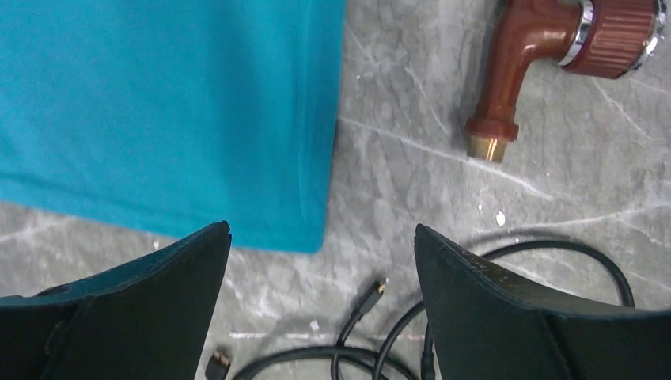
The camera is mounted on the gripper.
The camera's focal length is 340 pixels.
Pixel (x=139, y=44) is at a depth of 20.2 cm.
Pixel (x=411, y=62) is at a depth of 19.5 cm.
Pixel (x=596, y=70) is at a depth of 16.7 cm.
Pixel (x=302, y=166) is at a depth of 20.9 cm.
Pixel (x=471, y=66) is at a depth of 19.4 cm.
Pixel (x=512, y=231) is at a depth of 21.4 cm.
